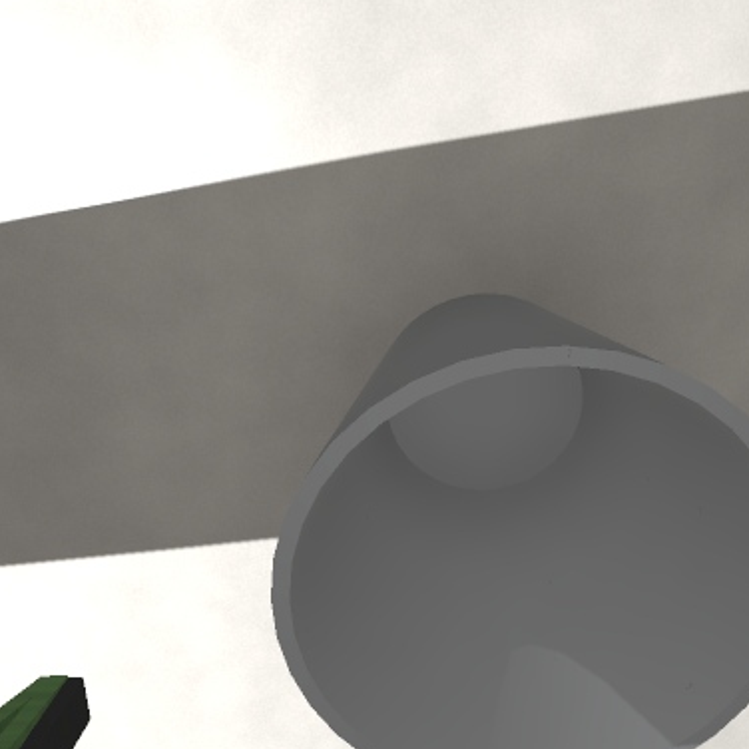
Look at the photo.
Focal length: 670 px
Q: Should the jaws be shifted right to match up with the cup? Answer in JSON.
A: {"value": true}
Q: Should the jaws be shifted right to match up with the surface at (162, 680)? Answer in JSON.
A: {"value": false}
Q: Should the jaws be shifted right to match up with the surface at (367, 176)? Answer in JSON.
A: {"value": false}
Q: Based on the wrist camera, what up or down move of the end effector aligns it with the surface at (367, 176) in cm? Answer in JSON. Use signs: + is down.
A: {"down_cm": -7.0}
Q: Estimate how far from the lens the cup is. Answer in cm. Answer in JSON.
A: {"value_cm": 17.1}
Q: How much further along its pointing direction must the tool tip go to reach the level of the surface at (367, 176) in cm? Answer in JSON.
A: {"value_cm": 10.0}
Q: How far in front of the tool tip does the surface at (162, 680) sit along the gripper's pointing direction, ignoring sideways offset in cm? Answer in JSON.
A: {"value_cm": 10.2}
